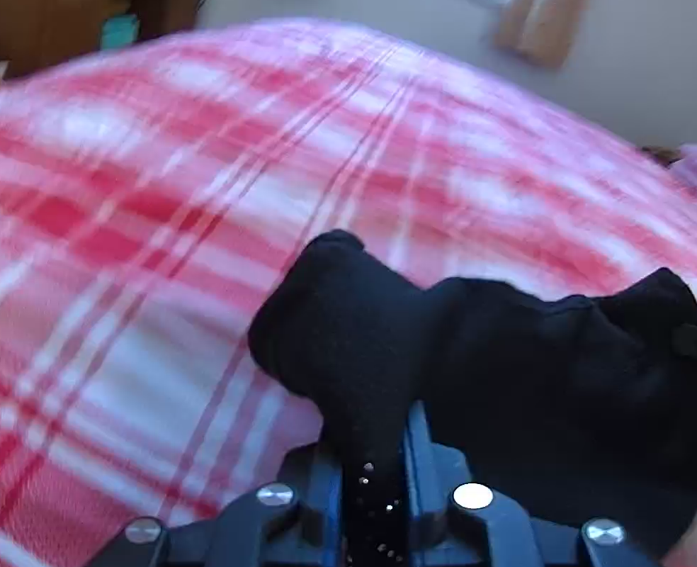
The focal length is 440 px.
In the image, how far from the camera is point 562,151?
687 millimetres

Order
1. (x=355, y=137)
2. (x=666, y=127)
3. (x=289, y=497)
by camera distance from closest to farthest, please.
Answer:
(x=289, y=497), (x=355, y=137), (x=666, y=127)

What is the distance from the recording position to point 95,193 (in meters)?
0.207

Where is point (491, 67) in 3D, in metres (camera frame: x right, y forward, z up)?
(0.704, 1.914, 1.099)

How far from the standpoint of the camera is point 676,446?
0.162m

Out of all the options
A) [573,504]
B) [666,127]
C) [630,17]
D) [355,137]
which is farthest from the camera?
[666,127]

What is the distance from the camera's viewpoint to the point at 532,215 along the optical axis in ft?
1.258

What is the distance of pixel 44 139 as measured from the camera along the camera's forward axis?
227 mm

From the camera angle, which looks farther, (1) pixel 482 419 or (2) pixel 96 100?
(2) pixel 96 100

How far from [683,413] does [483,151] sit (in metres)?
0.400

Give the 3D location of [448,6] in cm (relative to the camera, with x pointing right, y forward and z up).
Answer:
(47.5, 179.7, 138.7)

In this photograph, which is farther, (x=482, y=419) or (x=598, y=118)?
(x=598, y=118)

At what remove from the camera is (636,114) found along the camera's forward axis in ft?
5.959

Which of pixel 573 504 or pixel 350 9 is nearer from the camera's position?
pixel 573 504

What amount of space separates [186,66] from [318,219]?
280 mm

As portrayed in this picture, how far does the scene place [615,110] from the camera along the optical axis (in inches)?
72.62

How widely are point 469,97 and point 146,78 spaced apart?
0.620 meters

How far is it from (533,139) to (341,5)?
5.712 ft

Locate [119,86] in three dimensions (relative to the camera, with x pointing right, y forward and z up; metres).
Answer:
(-0.208, 0.323, 0.179)

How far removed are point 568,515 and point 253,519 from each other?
13.0 cm

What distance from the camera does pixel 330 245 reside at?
0.479 feet

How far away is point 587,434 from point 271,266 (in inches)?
6.61

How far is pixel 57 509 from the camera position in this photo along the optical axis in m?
0.097
